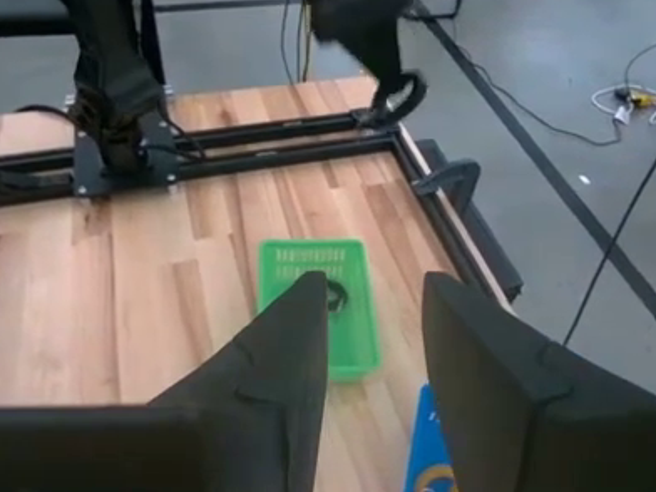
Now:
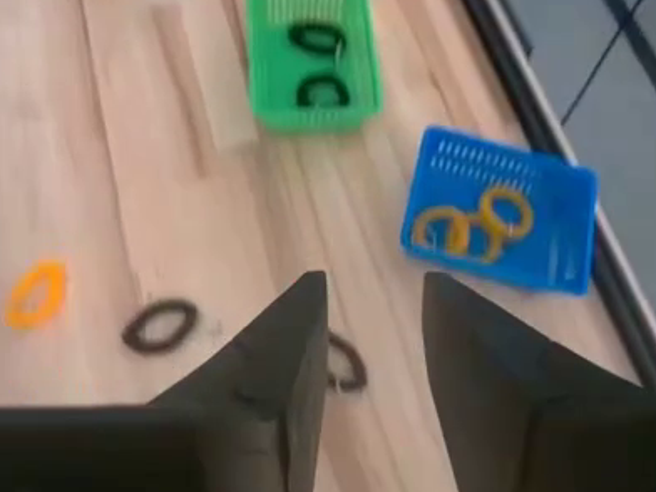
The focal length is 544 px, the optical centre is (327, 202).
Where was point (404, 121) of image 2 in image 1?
[401, 368]
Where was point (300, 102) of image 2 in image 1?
hidden
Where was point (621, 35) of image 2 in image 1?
[607, 263]
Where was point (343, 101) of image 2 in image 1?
[345, 355]
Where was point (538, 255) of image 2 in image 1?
out of view
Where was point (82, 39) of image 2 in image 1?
[109, 292]
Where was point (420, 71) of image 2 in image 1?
[415, 321]
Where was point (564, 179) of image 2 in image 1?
hidden
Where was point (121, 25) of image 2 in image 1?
[144, 280]
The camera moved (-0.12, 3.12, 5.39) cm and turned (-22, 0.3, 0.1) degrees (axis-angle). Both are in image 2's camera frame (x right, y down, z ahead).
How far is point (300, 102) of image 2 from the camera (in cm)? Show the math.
Same point in image 1: hidden, so can't triangulate
Depth by eye ≈ 52.6 cm
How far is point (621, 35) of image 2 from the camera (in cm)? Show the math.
Same point in image 1: (607, 263)
Lens distortion: small
With the camera's turn undone = (607, 263) rotated by (22, -0.3, -0.1) degrees = (612, 50)
Disparity in y = 50 − 35 = 15 px
Pixels from centre = 50 − 202 = -152 px
Depth = (focal length × move down − pixels from centre × move ahead) / disparity = (544 × 3.12 − (-152) × 5.39) / 15 = (1697.28 − (-819.28)) / 15 = 2516.56 / 15 = 167.8 cm
